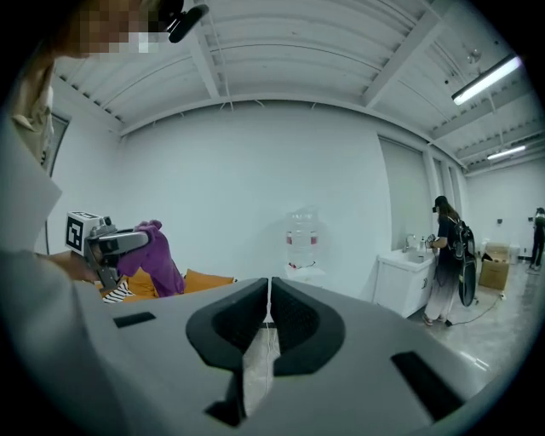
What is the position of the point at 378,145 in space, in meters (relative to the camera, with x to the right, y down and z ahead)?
(1.542, -1.036, 1.452)

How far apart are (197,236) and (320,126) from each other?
2004 millimetres

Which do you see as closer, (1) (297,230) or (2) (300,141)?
(1) (297,230)

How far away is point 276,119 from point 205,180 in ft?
3.759

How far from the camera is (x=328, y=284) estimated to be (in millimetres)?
1279

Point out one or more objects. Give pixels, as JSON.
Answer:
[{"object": "person", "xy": [445, 255]}]

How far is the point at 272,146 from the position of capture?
1.367m

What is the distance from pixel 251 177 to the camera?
1331 mm

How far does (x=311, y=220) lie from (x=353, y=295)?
1.194m

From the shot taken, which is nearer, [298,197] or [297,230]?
[297,230]

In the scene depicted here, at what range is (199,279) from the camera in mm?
1085

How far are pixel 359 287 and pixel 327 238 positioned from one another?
0.806 m

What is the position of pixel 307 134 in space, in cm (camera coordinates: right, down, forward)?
(40.7, -98.2, 139.8)

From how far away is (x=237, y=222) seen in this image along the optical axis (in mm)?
1293

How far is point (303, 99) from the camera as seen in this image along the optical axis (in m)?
1.276

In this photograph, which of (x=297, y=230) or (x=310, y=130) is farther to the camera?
(x=310, y=130)

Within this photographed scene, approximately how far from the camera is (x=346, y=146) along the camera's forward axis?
141.4 centimetres

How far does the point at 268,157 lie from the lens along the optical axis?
4.446 ft
